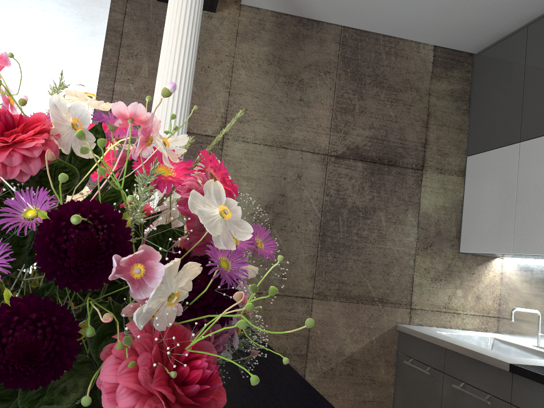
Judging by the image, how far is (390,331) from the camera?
368 centimetres

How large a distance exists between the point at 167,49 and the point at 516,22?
245cm

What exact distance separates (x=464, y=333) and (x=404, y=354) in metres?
0.44

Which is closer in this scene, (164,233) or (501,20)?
(164,233)

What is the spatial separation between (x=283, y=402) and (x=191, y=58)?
60.9 inches

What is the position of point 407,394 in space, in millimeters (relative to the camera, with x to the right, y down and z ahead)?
(900, 1262, 3457)

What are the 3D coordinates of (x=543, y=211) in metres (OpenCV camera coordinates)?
(1.59, 0.04, 3.04)

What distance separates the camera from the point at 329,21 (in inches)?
147

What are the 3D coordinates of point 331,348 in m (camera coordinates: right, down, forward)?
(0.41, 0.99, 3.58)

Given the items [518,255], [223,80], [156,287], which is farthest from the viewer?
[223,80]

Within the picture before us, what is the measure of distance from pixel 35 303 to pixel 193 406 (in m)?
0.16

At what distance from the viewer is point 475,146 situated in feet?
12.5

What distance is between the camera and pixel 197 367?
44 centimetres

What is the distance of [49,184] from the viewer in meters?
0.50

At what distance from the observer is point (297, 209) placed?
3593mm

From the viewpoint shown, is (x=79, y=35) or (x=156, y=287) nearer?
(x=156, y=287)

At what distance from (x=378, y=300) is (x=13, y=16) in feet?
12.2

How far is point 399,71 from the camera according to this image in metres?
3.83

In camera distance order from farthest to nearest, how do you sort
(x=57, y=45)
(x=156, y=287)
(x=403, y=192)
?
(x=57, y=45)
(x=403, y=192)
(x=156, y=287)

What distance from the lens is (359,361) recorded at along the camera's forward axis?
11.8ft

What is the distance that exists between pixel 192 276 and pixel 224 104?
319 cm

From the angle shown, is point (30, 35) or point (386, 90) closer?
point (386, 90)

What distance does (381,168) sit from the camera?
3.75 m
